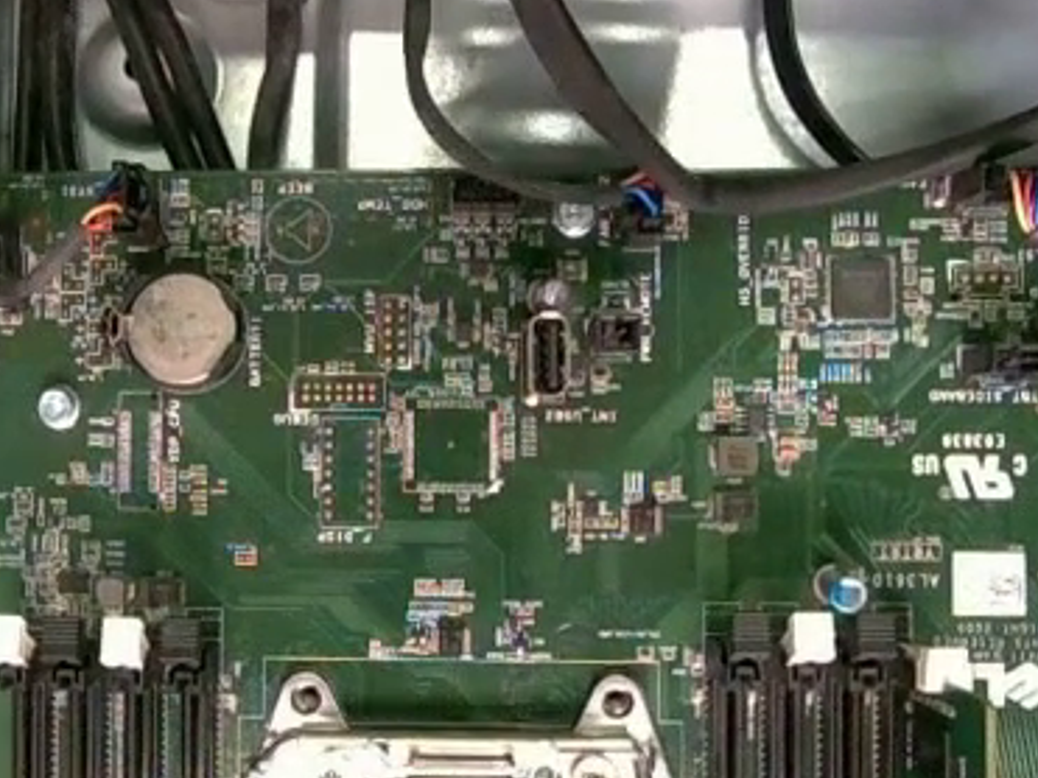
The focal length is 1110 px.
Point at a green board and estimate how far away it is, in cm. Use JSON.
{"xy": [625, 460], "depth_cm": 20.0}
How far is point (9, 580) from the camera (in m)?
0.203
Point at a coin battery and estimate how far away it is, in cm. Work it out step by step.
Position in the image: (180, 326)
Endpoints: (141, 368), (220, 288)
Span in pixels = √((220 − 141)² + (368 − 288)²) = 112 px
Actual span ≈ 2.0 cm
Depth = focal length × actual span / span in pixels = 1110 × 2.0 / 112 = 19.8 cm
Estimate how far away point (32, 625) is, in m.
0.191
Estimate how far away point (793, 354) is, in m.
0.200
